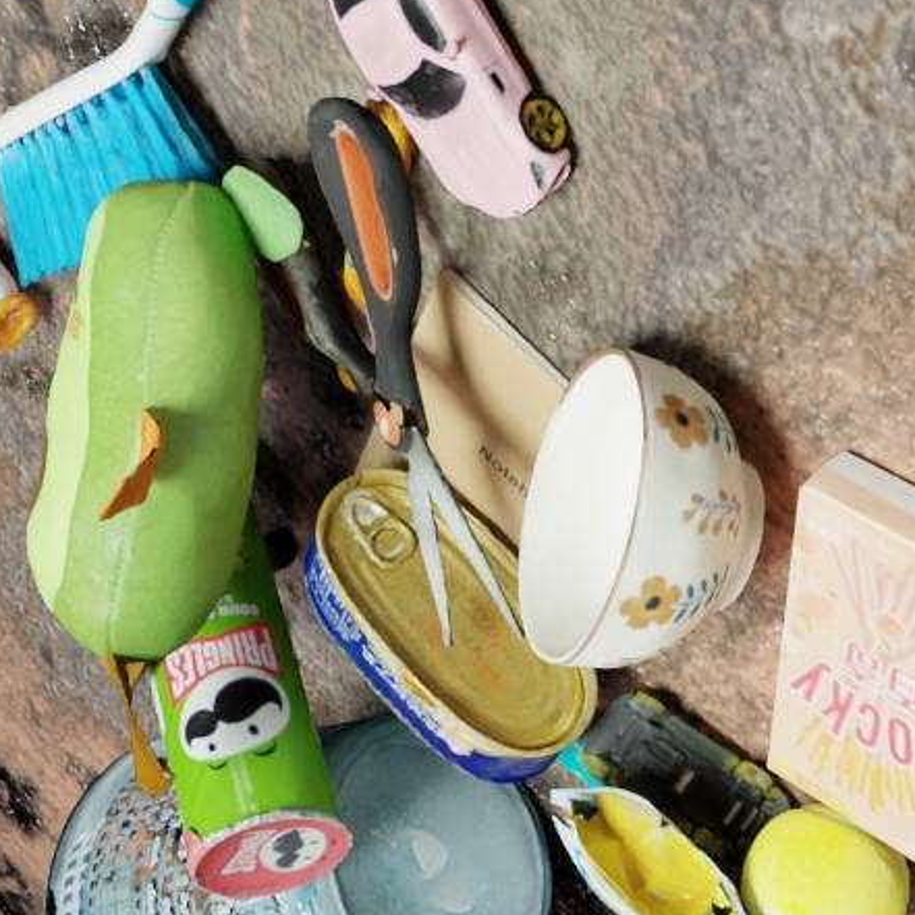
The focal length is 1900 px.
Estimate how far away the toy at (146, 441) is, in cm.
77.4
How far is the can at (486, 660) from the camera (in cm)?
81.9
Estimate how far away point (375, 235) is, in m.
0.745
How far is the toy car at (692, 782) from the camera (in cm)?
80.2
